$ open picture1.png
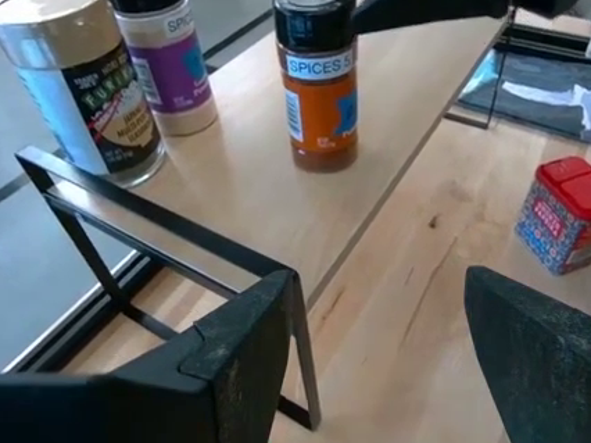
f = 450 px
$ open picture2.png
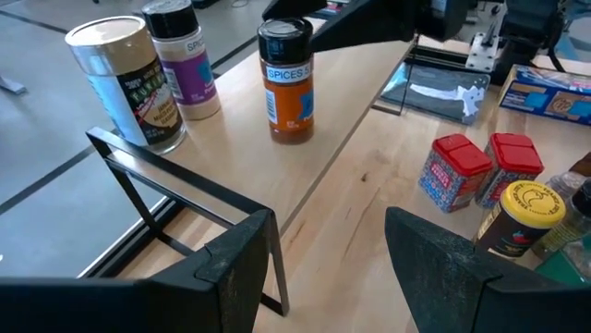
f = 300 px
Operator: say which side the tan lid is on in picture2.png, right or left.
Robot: Left
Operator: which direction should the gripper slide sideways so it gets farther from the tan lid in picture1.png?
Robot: Right
